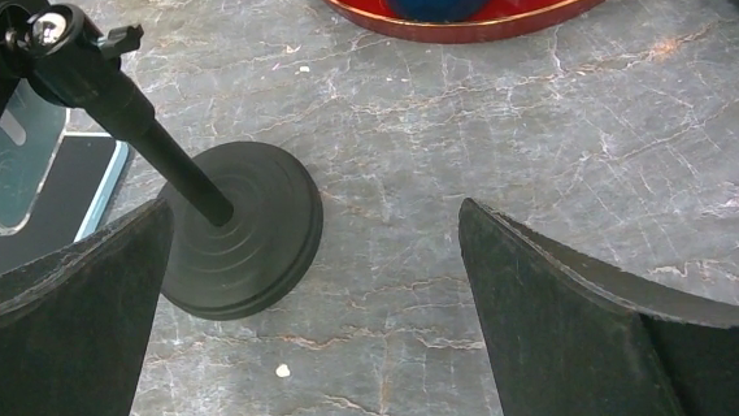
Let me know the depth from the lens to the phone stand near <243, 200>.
30.2 cm

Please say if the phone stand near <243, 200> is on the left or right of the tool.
left

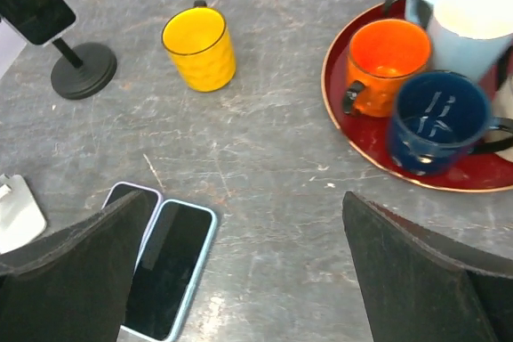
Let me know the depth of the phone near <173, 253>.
39.9 cm

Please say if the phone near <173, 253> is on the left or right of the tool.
left

